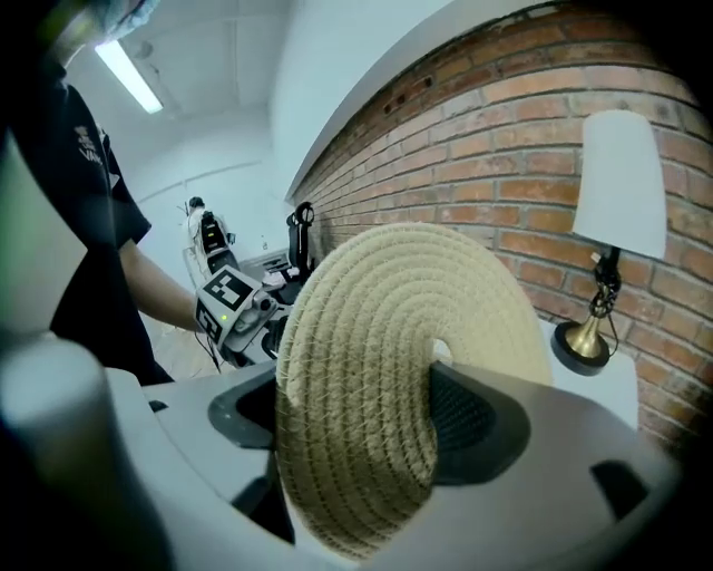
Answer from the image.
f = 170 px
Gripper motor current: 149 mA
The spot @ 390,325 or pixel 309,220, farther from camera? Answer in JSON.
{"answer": "pixel 309,220"}

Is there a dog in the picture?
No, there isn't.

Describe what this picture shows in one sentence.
A gripper holds a round, coiled, woven beige mat in a room with a brick wall, a white-shaded lamp and a person in a dark T-shirt using another device with black-and-white markers.

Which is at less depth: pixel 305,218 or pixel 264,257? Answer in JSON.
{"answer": "pixel 305,218"}

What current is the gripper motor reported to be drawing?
149 mA

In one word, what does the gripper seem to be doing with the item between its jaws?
Holding

